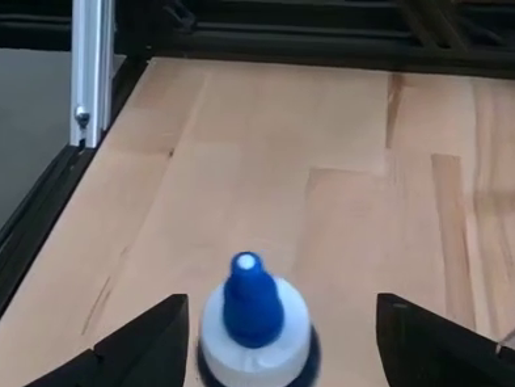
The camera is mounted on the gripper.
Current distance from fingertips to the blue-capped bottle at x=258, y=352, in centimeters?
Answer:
~1.7 centimeters
